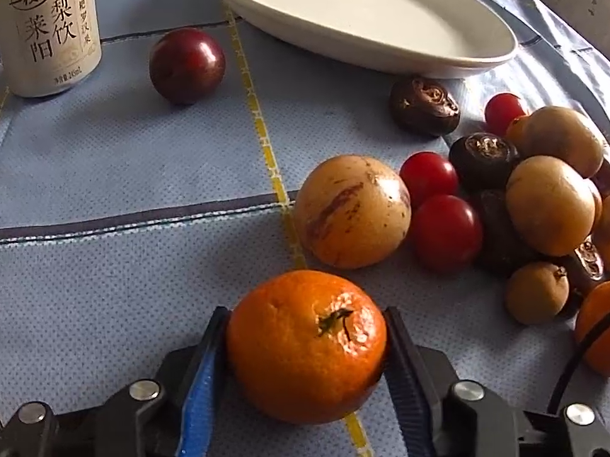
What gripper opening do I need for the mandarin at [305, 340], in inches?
About 1.7 in
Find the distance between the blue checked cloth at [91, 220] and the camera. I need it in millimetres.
About 144 mm
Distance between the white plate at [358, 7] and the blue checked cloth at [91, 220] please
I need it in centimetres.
About 27.8 cm
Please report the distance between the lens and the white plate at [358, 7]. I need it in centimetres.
About 29.9 cm
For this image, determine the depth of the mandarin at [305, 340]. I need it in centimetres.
About 9.2 cm
